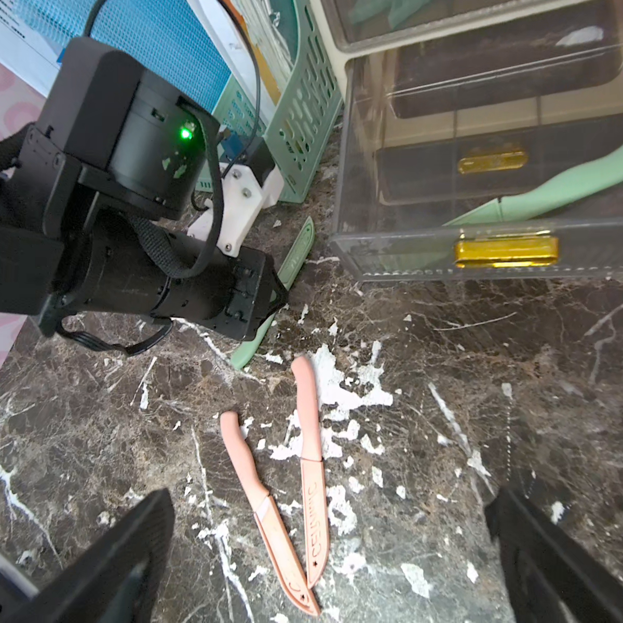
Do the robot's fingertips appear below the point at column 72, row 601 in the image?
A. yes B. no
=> B
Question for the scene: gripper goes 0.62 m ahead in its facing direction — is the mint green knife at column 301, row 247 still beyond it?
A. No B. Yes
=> A
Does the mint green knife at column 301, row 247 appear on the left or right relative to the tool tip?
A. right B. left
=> B
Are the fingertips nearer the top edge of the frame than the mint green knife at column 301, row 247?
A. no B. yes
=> A
